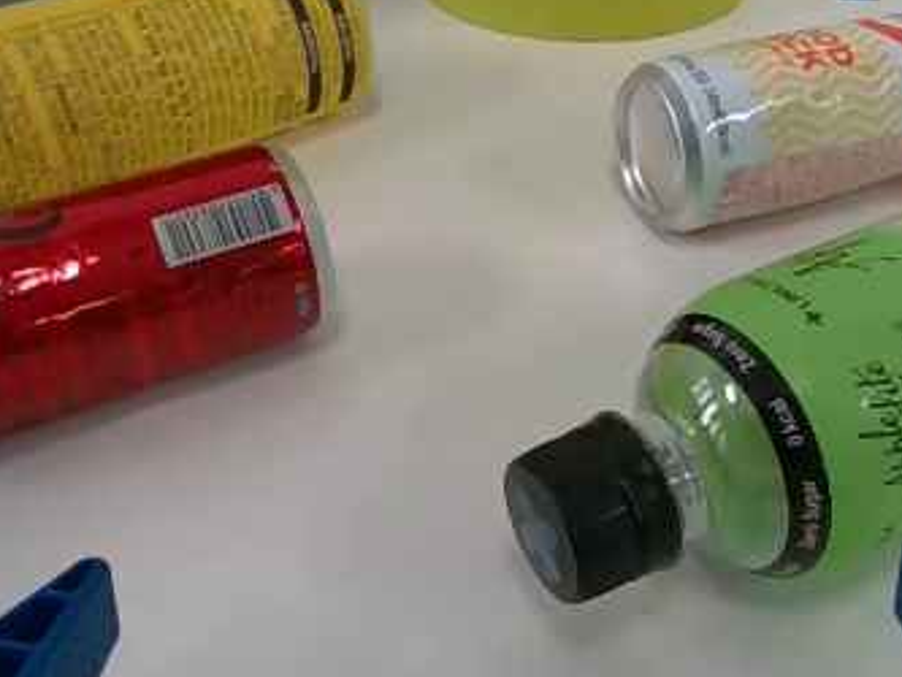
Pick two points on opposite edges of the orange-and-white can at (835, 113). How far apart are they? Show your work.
True span ≈ 5.0 cm
Endpoints: (814, 29), (854, 187)
Span in the image = sqrt((854 - 814)^2 + (187 - 29)^2) = 163 px
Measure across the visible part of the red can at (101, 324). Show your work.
True span ≈ 5.0 cm
Endpoints: (68, 198), (120, 397)
Span in the image = sqrt((120 - 68)^2 + (397 - 198)^2) = 206 px
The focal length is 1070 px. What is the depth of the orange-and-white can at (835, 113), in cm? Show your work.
Depth = focal length * true span / span in the image = 1070 * 5.0 / 163 = 32.8 cm
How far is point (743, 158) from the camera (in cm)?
30.6
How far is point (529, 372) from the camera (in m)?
0.28
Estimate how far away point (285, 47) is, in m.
0.35
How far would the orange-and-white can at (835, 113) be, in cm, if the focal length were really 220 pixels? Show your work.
Depth = focal length * true span / span in the image = 220 * 5.0 / 163 = 6.7 cm
